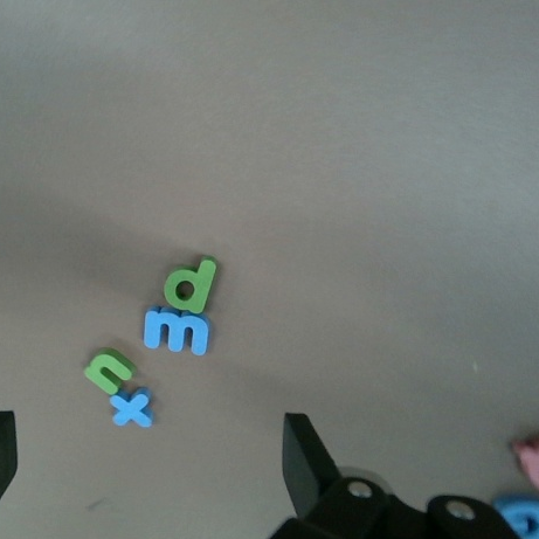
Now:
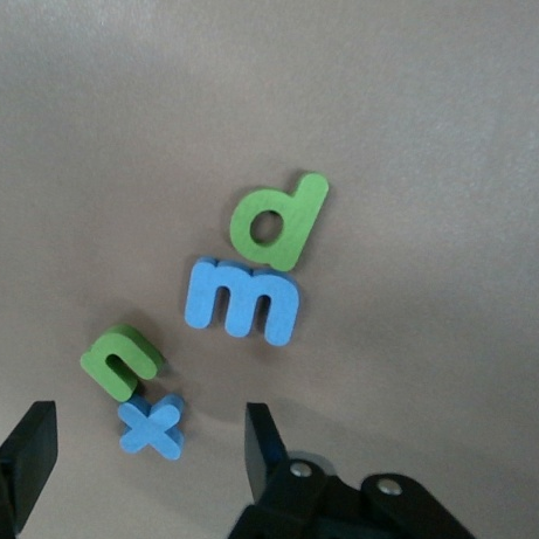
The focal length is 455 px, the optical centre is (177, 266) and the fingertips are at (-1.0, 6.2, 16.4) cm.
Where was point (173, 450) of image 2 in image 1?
[146, 421]
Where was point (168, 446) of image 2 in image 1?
[143, 419]
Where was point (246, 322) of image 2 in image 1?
[179, 343]
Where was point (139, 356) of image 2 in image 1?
[120, 366]
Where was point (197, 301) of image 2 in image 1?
[150, 332]
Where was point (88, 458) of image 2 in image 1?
[94, 431]
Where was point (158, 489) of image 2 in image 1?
[140, 446]
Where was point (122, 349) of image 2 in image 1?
[109, 363]
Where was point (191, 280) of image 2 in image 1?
[145, 321]
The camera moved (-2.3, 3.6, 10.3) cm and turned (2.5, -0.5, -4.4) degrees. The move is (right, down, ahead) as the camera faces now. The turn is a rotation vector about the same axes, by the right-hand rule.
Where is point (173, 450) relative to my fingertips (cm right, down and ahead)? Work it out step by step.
Same point in image 1: (146, 421)
Lens distortion: small
Corrected for the turn = (146, 421) rotated by (-2.5, 0.5, 4.4) degrees = (137, 441)
Shift in x = 137 - 173 = -36 px
Pixels from centre = 137 - 177 = -40 px
Depth = (focal length × move right - pixels from centre × move ahead) / shift = (455 × (-2.3) - (-40) × 10.3) / (-36) = (-1046.5 - (-412)) / (-36) = -634.5 / (-36) = 17.6 cm
Right of the camera = (x - centre x) × depth / focal length = (173 - 177) × 17.6 / 455 = -0.2 cm
Down from the camera = (y - centre y) × depth / focal length = (450 - 266) × 17.6 / 455 = 7.1 cm
From the fingertips = (right, down, depth) - fingertips = (-0.2, 7.1, 17.6) - (-1.0, 6.2, 16.4) = (0.8, 0.9, 1.2) cm
If I closed now, would that point be between the fingertips? maybe
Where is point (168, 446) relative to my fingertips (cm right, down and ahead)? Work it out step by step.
Same point in image 1: (143, 419)
Lens distortion: small
Corrected for the turn = (143, 419) rotated by (-2.5, 0.5, 4.4) degrees = (134, 438)
Shift in x = 134 - 168 = -34 px
Pixels from centre = 134 - 177 = -43 px
Depth = (focal length × move right - pixels from centre × move ahead) / shift = (455 × (-2.3) - (-43) × 10.3) / (-34) = (-1046.5 - (-442.9)) / (-34) = -603.6 / (-34) = 17.8 cm
Right of the camera = (x - centre x) × depth / focal length = (168 - 177) × 17.8 / 455 = -0.4 cm
Down from the camera = (y - centre y) × depth / focal length = (446 - 266) × 17.8 / 455 = 7.0 cm
From the fingertips = (right, down, depth) - fingertips = (-0.4, 7.0, 17.8) - (-1.0, 6.2, 16.4) = (0.6, 0.8, 1.4) cm
If I closed now, would that point be between the fingertips? maybe
